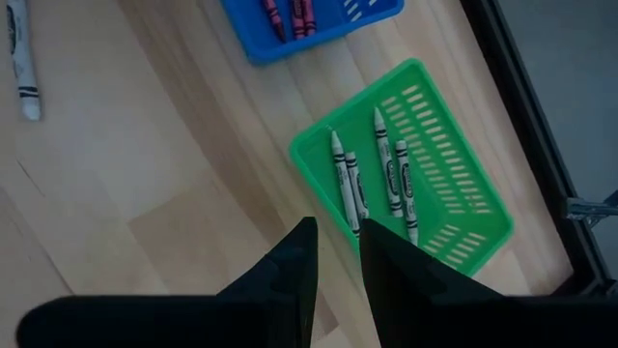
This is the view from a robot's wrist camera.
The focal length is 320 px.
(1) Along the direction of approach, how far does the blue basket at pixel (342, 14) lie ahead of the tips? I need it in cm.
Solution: The blue basket at pixel (342, 14): 18.7 cm.
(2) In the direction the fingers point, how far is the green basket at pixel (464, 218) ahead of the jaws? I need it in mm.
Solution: Approximately 138 mm.
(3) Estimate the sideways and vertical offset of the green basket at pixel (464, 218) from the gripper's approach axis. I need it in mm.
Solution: Shift 118 mm to the right and 70 mm down.
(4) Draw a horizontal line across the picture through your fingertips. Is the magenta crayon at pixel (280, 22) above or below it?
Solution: In the picture, the magenta crayon at pixel (280, 22) is above the fingertips.
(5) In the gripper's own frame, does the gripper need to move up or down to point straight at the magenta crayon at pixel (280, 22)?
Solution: You'd move up.
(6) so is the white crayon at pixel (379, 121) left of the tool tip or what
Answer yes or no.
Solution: no
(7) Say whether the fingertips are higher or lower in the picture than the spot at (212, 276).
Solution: In the picture, the fingertips appear higher than the spot at (212, 276).
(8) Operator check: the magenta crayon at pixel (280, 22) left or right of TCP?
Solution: Easy: left.
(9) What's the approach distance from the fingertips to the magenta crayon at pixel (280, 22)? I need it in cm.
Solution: 16.2 cm more.
